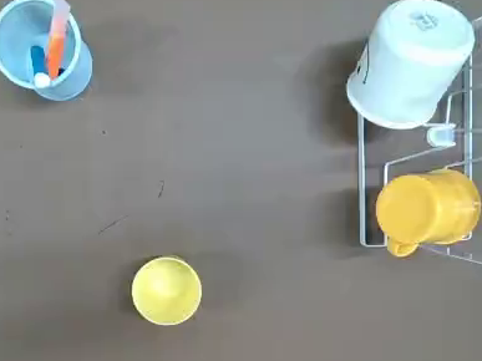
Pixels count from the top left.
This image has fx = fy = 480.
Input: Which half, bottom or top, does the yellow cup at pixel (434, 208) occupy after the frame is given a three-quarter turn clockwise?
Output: top
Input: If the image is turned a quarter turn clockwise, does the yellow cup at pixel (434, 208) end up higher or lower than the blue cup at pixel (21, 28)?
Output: lower
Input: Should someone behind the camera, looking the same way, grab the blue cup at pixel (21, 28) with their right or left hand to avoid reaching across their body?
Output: left
